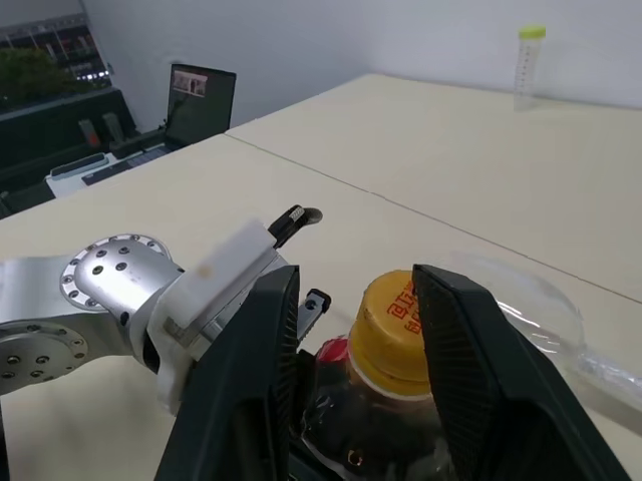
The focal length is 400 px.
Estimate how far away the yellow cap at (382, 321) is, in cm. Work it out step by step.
Physical size: about 3.1 cm
Edges: (376, 279), (393, 398)
Apparent size = sqrt((393 - 376)^2 + (398 - 279)^2) = 120 px
Distance from the camera = focal length * physical size / apparent size = 400 * 3.1 / 120 = 10.3 cm
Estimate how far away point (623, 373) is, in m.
0.240
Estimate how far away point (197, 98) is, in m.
0.957
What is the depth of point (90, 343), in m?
0.210
